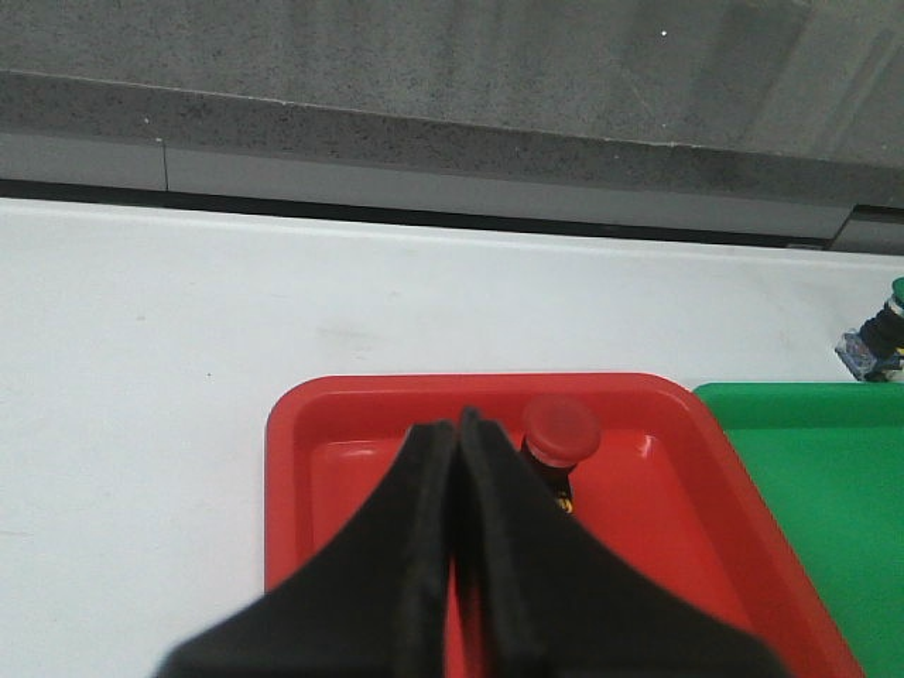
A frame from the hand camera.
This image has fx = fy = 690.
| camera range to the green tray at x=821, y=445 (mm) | 463 |
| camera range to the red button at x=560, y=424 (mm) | 334 |
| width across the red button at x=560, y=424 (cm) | 4 |
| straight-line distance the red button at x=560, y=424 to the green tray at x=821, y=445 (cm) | 23 |
